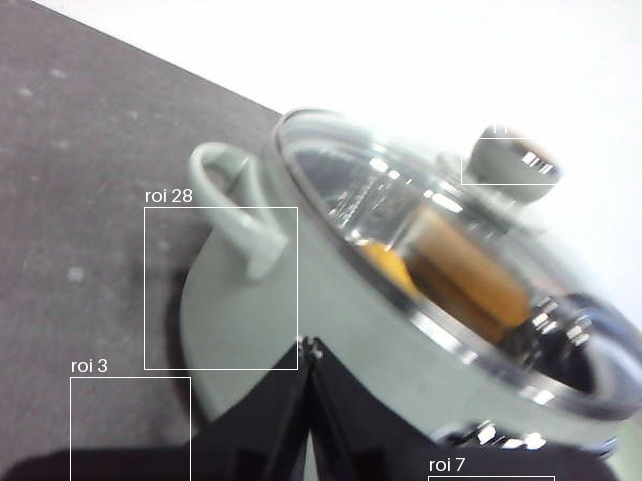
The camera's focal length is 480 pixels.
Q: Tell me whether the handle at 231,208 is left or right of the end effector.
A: Left
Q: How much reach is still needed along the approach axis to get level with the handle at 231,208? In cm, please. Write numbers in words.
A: Eight centimetres
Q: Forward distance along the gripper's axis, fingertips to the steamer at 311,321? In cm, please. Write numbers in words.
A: Six centimetres
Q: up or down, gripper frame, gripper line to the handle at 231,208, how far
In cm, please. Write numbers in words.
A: Two centimetres up
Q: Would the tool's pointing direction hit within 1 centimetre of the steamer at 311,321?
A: No
